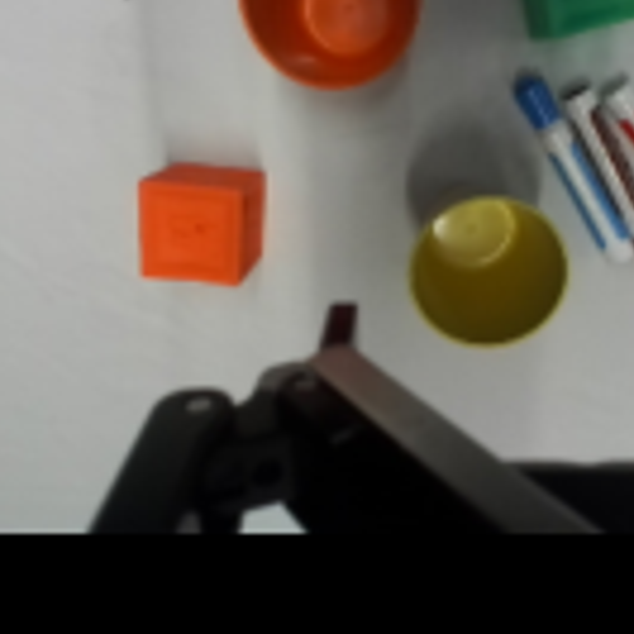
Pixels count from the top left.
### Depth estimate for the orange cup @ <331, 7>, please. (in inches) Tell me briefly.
From the lens, the orange cup @ <331, 7> is about 12.1 inches away.

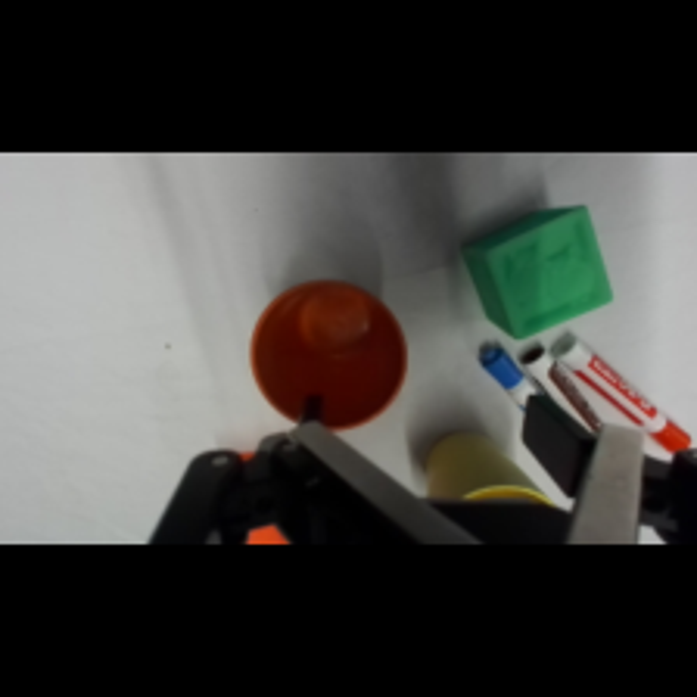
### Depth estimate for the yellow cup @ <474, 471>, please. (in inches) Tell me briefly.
From the lens, the yellow cup @ <474, 471> is about 9.1 inches away.

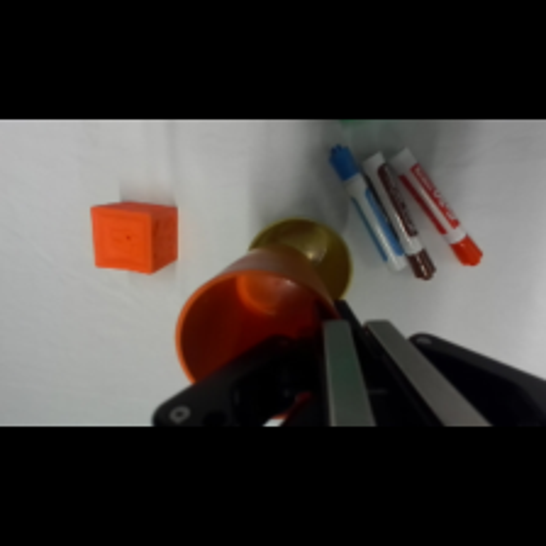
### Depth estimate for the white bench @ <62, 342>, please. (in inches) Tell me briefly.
From the lens, the white bench @ <62, 342> is about 14.6 inches away.

